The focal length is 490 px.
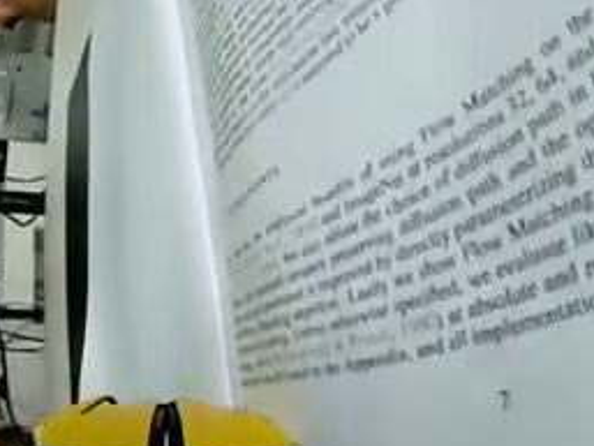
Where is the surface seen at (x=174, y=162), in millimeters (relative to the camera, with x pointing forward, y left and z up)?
(144, 37, 18)

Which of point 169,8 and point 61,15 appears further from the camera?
point 61,15

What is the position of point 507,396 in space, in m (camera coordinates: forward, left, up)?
(0.051, -0.026, -0.020)

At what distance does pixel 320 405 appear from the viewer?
0.273 feet

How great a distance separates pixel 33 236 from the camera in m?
1.820

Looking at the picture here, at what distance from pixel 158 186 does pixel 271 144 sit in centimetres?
7.4

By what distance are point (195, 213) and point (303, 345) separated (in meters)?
0.057

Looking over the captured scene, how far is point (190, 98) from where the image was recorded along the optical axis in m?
0.134

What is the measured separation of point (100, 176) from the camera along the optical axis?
0.264 metres

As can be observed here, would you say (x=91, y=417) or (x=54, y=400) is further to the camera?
(x=54, y=400)

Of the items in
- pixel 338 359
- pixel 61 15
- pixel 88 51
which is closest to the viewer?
pixel 338 359

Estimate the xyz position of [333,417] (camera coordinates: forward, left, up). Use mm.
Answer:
(79, -8, -33)

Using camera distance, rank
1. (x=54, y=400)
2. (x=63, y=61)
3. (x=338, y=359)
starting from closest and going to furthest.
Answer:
(x=338, y=359) < (x=54, y=400) < (x=63, y=61)

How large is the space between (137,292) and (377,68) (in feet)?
0.465

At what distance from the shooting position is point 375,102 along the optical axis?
73mm

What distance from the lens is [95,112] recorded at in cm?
28.9

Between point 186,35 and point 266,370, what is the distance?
0.329 feet

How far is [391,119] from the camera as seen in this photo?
7.0 cm

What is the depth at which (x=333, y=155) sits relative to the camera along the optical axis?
82mm

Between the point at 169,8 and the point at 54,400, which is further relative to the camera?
the point at 54,400

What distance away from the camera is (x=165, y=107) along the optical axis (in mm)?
149

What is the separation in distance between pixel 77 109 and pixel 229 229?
1.021 ft

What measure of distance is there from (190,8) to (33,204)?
61.2cm
